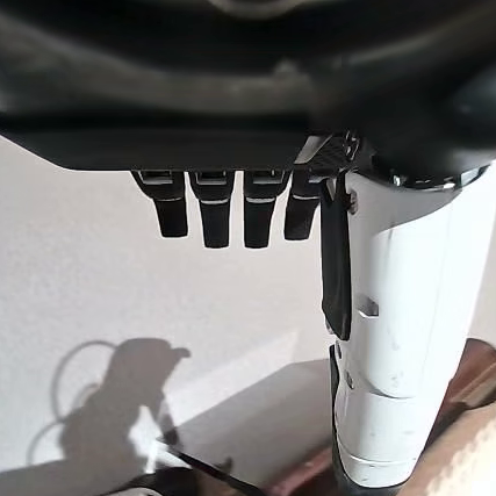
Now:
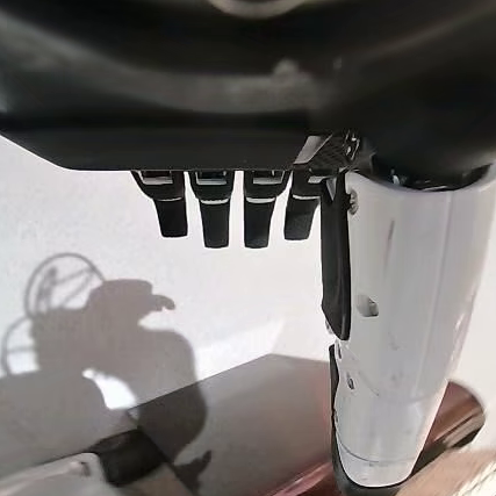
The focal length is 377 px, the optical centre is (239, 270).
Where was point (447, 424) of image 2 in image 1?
[468, 380]
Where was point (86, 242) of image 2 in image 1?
[96, 282]
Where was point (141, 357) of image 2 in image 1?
[162, 384]
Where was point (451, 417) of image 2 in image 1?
[471, 373]
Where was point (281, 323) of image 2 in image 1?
[296, 333]
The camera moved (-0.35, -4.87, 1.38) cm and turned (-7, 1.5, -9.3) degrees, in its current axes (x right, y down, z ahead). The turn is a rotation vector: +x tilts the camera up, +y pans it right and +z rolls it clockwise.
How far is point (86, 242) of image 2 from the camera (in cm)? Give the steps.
In image 1: (96, 282)
Lens distortion: small
With the camera's turn undone = (96, 282) rotated by (7, -1.5, 9.3) degrees = (87, 211)
Parallax in y = 211 - 242 = -31 px
Pixels from centre = 211 - 270 = -59 px
Depth = (focal length × move down - pixels from centre × move ahead) / parallax = (377 × (-4.87) - (-59) × 1.38) / (-31) = (-1835.99 - (-81.42)) / (-31) = -1754.57 / (-31) = 56.6 cm
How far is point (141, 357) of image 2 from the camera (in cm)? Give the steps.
In image 1: (162, 384)
Lens distortion: small
With the camera's turn undone = (162, 384) rotated by (7, -1.5, 9.3) degrees = (140, 322)
Parallax in y = 322 - 357 = -35 px
Pixels from centre = 322 - 270 = 52 px
Depth = (focal length × move down - pixels from centre × move ahead) / parallax = (377 × (-4.87) - 52 × 1.38) / (-35) = (-1835.99 - 71.76) / (-35) = -1907.75 / (-35) = 54.5 cm
